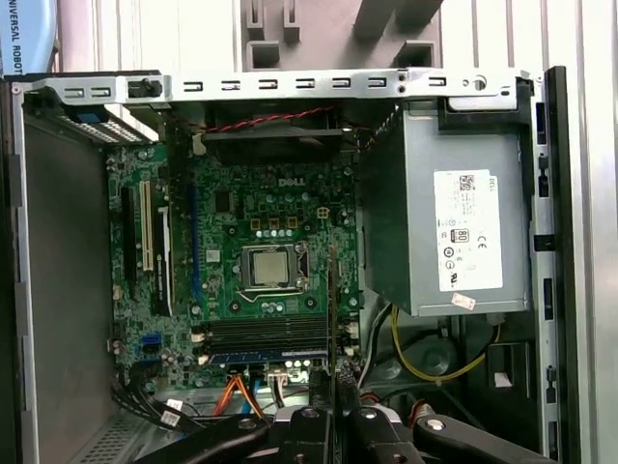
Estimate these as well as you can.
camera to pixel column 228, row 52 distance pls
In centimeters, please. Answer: 39.2 cm
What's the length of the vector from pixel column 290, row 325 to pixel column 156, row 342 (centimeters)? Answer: 13.0 cm
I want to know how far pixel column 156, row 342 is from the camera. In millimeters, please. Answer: 370 mm
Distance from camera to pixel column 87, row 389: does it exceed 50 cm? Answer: no
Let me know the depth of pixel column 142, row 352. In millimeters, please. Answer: 374 mm
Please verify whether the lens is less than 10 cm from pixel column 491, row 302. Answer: no
